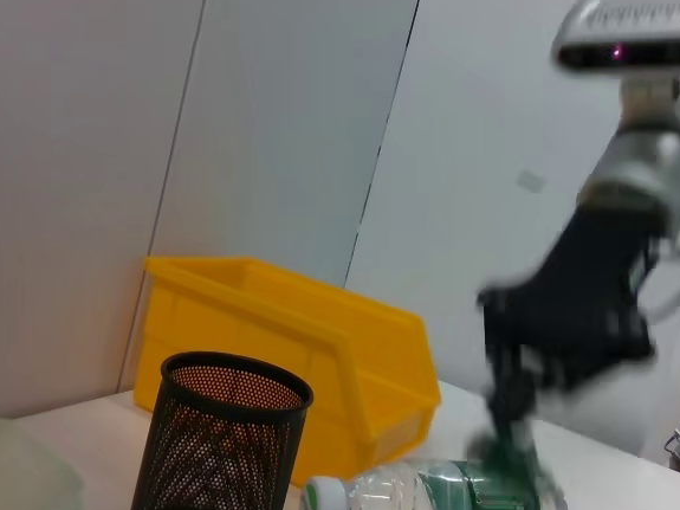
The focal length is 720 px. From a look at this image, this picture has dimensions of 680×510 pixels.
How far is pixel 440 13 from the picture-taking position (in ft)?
2.97

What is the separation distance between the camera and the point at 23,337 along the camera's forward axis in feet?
1.62

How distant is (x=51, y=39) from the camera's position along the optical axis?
1.462 ft

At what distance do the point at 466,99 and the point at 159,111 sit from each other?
464 millimetres

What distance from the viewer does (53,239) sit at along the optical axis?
492 mm

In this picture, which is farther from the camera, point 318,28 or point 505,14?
point 505,14

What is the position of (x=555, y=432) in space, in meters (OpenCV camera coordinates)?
(0.235, 0.194, 0.792)

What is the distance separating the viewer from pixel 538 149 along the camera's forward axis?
0.86 m

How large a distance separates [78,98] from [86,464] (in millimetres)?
237

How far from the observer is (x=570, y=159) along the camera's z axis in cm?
84.6

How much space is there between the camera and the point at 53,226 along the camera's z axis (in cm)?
48.9

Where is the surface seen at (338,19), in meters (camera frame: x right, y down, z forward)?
(-0.001, -0.244, 0.749)

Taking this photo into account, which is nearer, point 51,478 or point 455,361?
point 51,478

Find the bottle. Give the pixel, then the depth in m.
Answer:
(447, 501), 0.441 m

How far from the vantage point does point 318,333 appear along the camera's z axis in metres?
0.48

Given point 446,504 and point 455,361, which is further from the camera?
point 455,361

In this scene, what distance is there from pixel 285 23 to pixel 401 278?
1.265ft

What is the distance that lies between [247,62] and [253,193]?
0.13m
